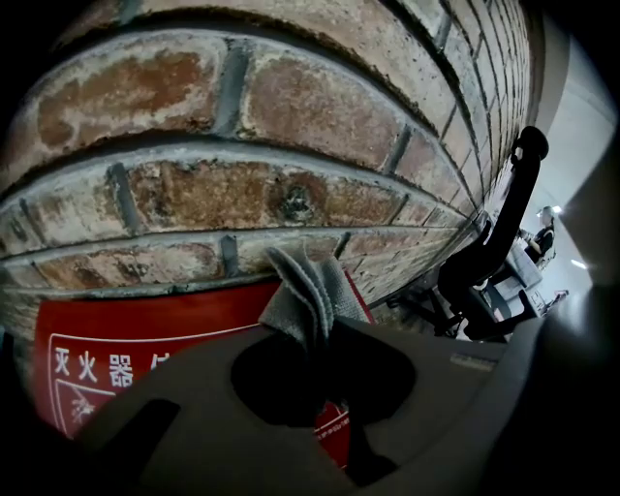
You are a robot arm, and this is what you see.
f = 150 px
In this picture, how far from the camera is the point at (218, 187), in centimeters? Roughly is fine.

7 cm

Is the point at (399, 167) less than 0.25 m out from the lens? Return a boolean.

true

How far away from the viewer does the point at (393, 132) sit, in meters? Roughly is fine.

0.09 m

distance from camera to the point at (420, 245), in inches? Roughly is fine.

14 in

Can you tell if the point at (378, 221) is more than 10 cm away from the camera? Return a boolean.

true

